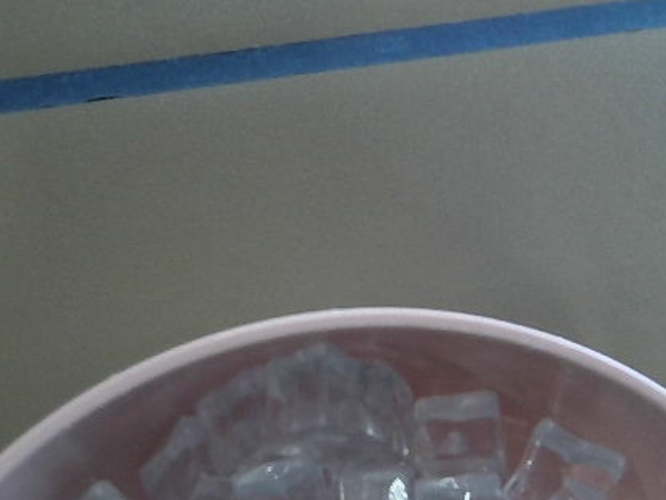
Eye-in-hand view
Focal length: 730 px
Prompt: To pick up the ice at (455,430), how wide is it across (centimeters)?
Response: approx. 2.3 cm

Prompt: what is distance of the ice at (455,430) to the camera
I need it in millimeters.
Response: approx. 184 mm

